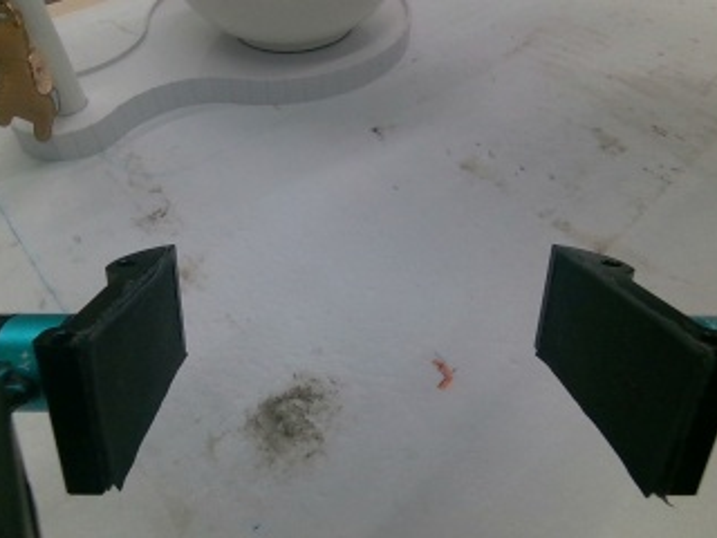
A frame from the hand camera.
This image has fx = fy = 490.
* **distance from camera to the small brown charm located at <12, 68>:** 18.6 centimeters.
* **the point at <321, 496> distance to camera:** 14.1 centimeters.
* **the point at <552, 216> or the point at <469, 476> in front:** The point at <469, 476>.
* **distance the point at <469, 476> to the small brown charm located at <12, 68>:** 23.0 centimeters.
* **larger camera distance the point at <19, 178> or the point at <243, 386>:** The point at <19, 178>.
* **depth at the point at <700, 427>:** 7.4 centimeters.
